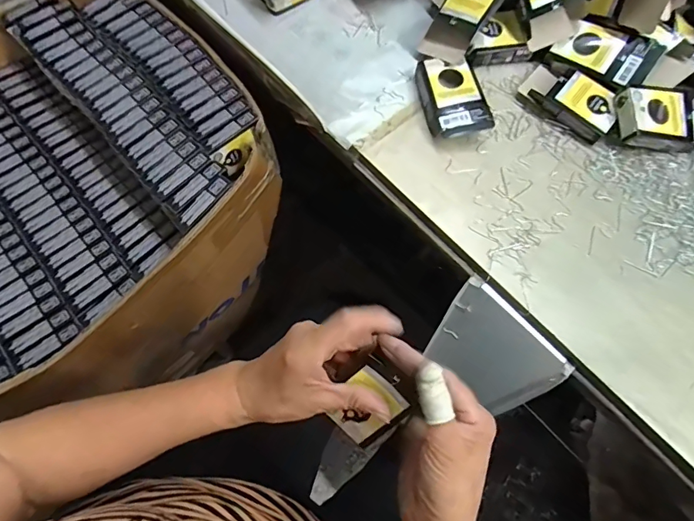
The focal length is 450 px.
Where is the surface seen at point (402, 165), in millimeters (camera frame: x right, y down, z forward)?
(56, -96, 453)

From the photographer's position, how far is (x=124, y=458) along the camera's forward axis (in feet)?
1.126

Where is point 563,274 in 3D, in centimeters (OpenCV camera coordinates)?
(19.8, 1.3, 41.1)

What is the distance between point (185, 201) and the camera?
0.467 meters

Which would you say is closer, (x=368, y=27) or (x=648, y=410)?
(x=648, y=410)

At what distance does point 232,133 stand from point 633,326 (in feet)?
1.442

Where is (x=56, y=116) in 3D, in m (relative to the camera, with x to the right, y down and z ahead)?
(-0.370, -0.183, 0.575)

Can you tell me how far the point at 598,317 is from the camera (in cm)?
39.8

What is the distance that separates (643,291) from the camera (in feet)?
1.338

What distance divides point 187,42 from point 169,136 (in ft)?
0.460

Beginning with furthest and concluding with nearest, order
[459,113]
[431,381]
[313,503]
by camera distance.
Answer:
[313,503] > [459,113] > [431,381]

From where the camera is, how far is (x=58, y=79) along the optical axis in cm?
52.8

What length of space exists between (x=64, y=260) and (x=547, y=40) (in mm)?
581

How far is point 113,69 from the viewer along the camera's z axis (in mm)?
530

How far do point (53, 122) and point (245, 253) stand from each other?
0.289 m

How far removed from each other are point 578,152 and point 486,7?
17.5 cm

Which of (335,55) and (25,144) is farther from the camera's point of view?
(25,144)

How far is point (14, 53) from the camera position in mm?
596

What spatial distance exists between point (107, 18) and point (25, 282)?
33.7 cm

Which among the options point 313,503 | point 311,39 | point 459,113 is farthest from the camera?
point 313,503

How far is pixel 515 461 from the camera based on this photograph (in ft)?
3.148

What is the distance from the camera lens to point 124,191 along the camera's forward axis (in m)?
0.533
